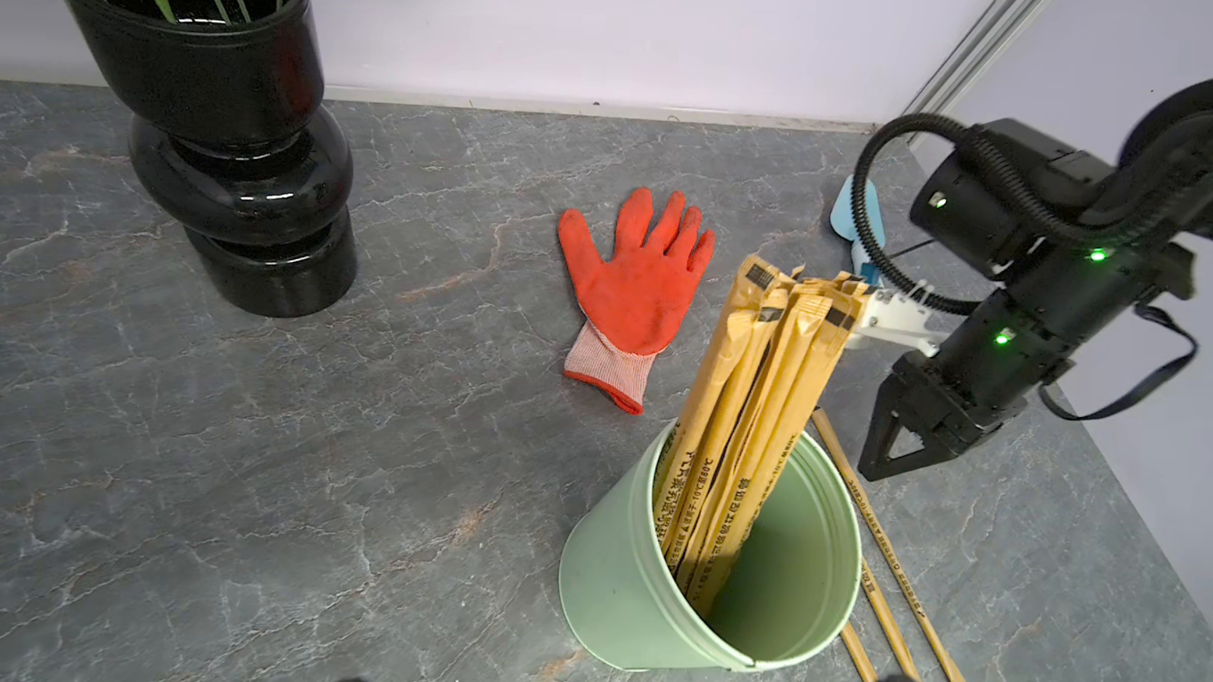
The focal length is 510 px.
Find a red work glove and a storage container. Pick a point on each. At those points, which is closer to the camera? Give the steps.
Red work glove: at (635, 283), depth ≈ 44.1 cm
Storage container: at (627, 591), depth ≈ 22.2 cm
Depths: 22.2 < 44.1
Closer: storage container
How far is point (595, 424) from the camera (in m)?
0.388
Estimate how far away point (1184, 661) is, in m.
0.485
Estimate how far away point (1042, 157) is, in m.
0.255
